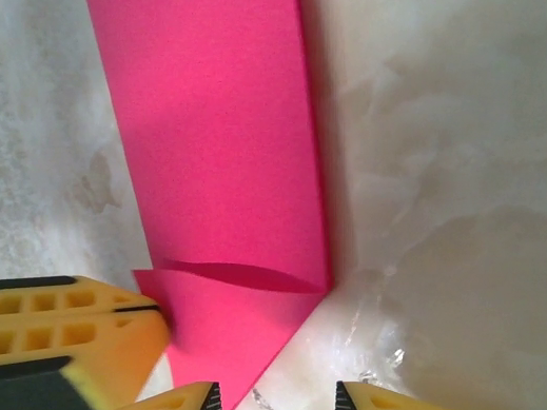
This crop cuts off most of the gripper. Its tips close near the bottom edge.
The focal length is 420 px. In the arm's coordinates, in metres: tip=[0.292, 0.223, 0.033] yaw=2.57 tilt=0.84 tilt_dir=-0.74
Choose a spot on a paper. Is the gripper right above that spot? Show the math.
Paper: pixel (204, 63)
Where the gripper would land: (344, 360)
Offset right in the image ≈ -0.050 m
Offset up in the image ≈ 0.075 m
Image right, in the arm's axes = (cos(yaw), sin(yaw)) = (cos(2.57), sin(2.57)) = (-0.841, 0.541)
Image up, in the arm's axes = (-sin(yaw), cos(yaw)) = (-0.541, -0.841)
Move = offset right · image right + offset up · image up = -0.050 · (-0.841, 0.541) + 0.075 · (-0.541, -0.841) = (0.001, -0.090) m
Goal = tip + move = (0.292, 0.223) + (0.001, -0.090) = (0.293, 0.133) m
Length of the move = √(0.001² + (-0.090)²) = 0.090 m
Lined up (within 0.02 m)? 0.090 ≥ 0.02, so no
